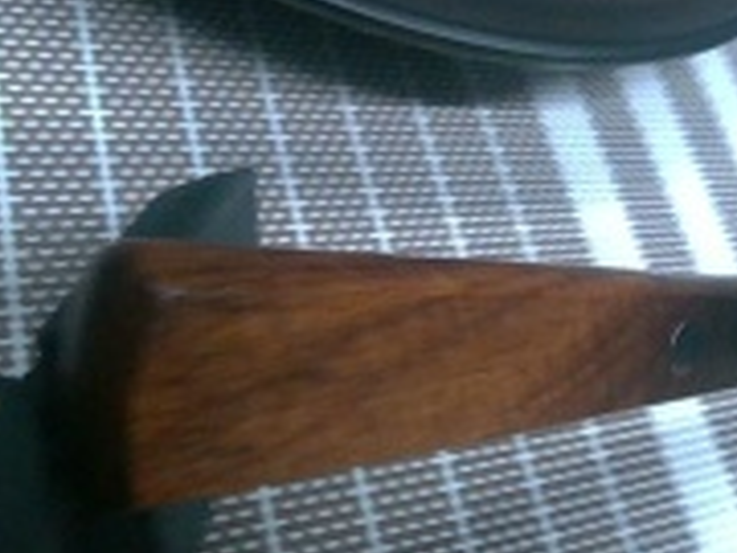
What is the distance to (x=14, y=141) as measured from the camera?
12.0 cm

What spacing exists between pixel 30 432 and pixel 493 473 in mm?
73

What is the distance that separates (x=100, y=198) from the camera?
0.396 feet

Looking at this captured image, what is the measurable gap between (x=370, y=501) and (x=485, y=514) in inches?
0.65

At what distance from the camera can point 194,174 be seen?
0.13 meters

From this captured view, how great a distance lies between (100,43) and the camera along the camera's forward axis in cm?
13.0

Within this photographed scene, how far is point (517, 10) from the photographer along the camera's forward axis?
135 millimetres

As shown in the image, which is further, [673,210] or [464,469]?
[673,210]

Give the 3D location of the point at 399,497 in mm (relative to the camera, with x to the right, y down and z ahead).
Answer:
(4, 29, 119)

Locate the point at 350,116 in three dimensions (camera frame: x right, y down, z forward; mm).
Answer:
(-3, -26, 142)

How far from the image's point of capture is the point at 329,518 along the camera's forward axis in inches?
4.51

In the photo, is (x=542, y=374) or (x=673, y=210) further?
(x=673, y=210)

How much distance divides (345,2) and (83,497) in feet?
0.24

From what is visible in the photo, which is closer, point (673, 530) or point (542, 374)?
point (542, 374)

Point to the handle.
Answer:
(391, 362)

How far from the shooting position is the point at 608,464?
0.437ft

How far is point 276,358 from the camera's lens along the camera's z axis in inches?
2.72

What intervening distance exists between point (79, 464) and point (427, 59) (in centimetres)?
10.3
